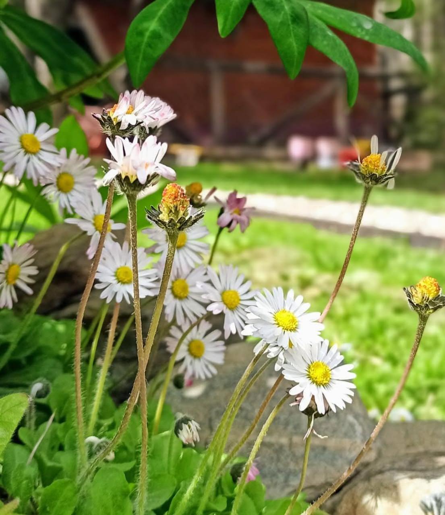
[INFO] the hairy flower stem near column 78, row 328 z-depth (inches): 13.6
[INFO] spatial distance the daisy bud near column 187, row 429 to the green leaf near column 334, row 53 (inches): 5.5
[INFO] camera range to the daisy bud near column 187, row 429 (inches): 14.4
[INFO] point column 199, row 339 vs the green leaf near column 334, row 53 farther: point column 199, row 339
